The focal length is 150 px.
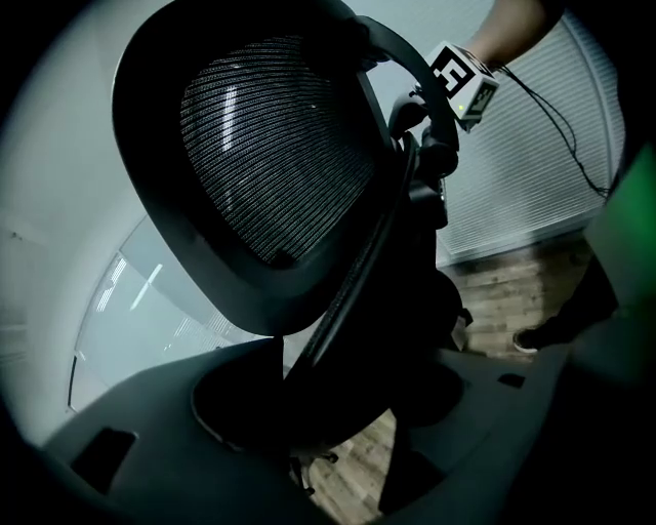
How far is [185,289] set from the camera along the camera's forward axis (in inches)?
43.26

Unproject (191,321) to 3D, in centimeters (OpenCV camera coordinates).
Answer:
(-123.7, 53.4, 107.1)

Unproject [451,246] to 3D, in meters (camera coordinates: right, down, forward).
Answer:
(0.873, -0.112, 0.929)

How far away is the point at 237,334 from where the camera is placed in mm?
1255

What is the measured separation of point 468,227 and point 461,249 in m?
0.212

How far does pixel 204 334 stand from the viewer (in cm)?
110.7

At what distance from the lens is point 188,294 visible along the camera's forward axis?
1105mm

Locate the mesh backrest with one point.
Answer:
(278,165)

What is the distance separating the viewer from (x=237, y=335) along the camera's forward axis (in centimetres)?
125.3

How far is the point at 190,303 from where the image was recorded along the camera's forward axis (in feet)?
3.613

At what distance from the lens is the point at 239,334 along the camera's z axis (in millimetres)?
1264

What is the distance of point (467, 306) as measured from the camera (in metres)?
0.728
